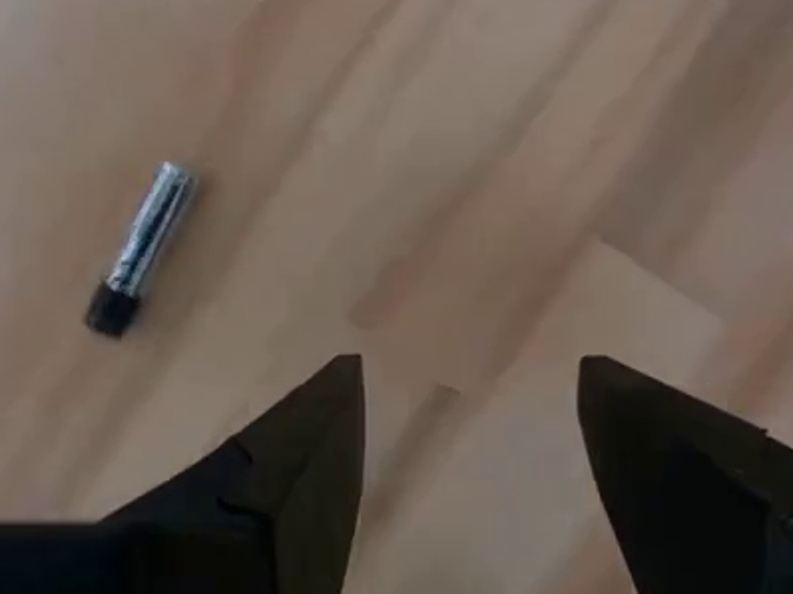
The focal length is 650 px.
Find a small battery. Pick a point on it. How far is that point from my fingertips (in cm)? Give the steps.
Where the fingertips would meet: at (472, 383), depth ≈ 11.0 cm
Small battery: at (118, 296), depth ≈ 15.2 cm
Forward = object depth - fingertip depth = 15.2 - 11.0 = 4.2 cm
Right of the fingertips ≈ -8.0 cm
Down from the fingertips ≈ -1.3 cm
Straight-line distance = √(forward² + right² + down²) = √(4.2² + (-8.0)² + (-1.3)²) = 9.1 cm
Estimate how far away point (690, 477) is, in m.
0.072
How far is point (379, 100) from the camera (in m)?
0.153
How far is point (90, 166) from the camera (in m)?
0.151
